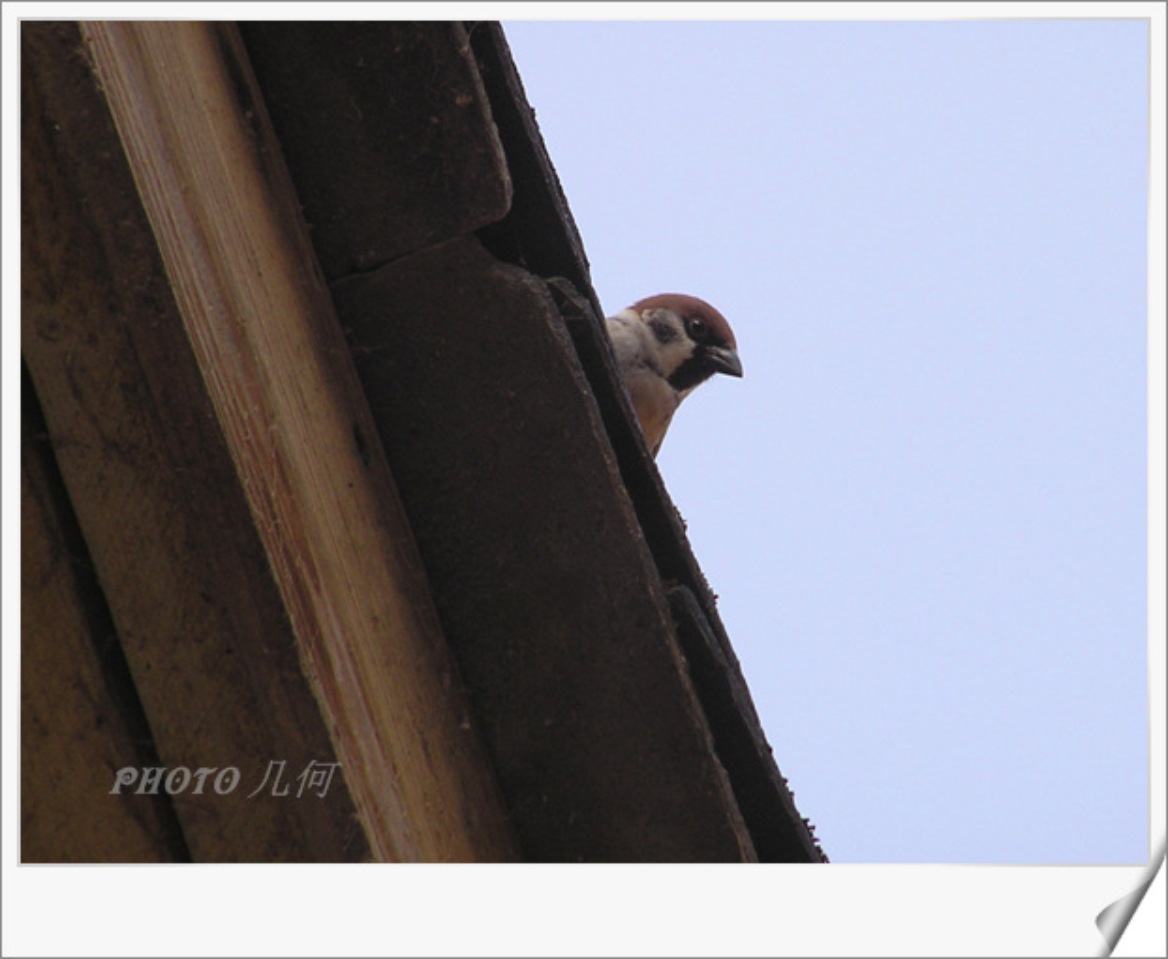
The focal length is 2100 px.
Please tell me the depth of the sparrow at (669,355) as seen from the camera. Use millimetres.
763 millimeters
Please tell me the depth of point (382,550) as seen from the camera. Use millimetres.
445 millimeters
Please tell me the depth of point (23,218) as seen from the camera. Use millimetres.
393 millimeters
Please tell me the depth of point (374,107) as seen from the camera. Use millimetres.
445 millimeters
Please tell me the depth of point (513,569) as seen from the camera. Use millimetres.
454 millimeters
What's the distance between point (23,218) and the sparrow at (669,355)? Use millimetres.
394 millimeters
